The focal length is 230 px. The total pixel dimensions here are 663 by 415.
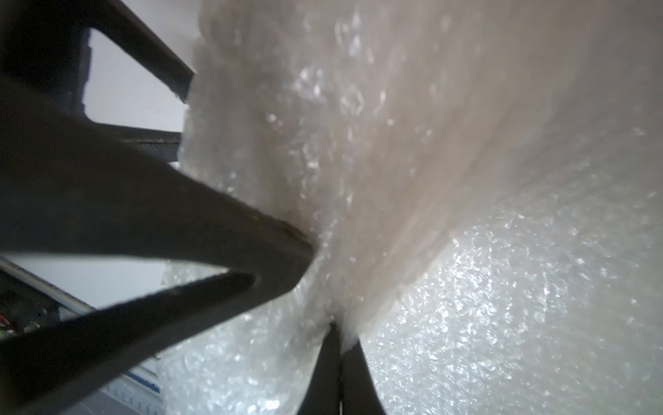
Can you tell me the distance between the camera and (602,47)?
0.318 feet

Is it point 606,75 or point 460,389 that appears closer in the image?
point 606,75

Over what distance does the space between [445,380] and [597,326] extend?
9.6 centimetres

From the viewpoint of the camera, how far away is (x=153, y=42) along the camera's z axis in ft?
0.283

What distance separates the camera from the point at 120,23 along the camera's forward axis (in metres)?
0.078

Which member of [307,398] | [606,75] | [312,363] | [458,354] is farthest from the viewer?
[458,354]

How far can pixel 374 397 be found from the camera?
6.1cm

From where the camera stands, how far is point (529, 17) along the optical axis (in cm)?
9.9

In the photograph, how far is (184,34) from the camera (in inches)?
5.08

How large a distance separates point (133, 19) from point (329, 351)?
12.6cm

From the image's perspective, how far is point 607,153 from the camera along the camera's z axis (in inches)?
4.25

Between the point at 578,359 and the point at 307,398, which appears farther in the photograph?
the point at 578,359

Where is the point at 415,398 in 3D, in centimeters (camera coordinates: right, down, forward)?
(6.2, 14.1, 18.1)

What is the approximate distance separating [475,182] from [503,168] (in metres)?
0.013

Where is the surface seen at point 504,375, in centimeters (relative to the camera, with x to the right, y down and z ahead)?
(11.5, 10.9, 15.7)

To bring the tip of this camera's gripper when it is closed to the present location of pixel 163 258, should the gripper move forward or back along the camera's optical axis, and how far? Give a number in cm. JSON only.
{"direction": "back", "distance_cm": 4.5}

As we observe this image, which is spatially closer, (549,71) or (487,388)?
(549,71)

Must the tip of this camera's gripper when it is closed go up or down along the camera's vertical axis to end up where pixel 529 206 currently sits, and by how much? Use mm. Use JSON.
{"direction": "up", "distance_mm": 49}

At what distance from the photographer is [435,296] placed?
0.149m

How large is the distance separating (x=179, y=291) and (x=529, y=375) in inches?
8.32

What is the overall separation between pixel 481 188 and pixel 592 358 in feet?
0.411

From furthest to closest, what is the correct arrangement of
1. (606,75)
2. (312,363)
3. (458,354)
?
(458,354) → (312,363) → (606,75)

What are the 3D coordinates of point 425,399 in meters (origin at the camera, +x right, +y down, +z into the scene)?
(0.069, 0.141, 0.179)

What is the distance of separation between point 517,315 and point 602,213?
6.9 centimetres

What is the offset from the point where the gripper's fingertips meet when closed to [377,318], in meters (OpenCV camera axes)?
(0.028, 0.022, 0.064)

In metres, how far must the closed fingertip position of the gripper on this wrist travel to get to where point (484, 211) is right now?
0.098

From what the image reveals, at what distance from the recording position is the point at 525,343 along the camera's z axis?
0.481 ft
